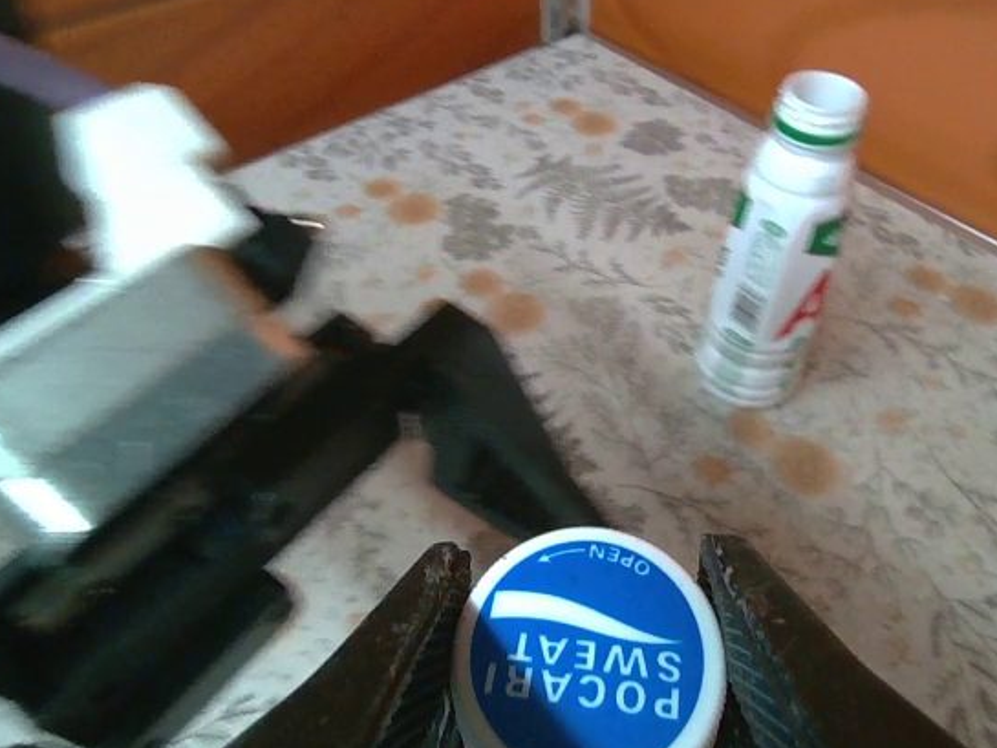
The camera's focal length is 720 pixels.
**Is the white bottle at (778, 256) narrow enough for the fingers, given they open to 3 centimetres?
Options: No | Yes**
No

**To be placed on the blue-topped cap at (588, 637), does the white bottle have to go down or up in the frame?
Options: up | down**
down

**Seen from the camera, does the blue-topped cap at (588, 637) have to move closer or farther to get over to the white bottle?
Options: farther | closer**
farther

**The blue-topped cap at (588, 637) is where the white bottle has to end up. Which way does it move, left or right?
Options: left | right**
left

